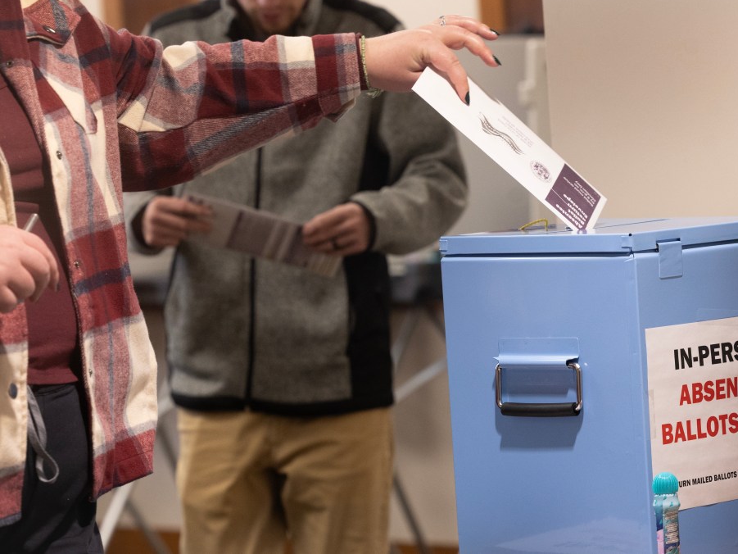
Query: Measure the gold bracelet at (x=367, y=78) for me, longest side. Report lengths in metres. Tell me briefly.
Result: close to 0.07m
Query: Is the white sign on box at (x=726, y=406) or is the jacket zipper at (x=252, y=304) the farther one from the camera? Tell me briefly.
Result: That would be the jacket zipper.
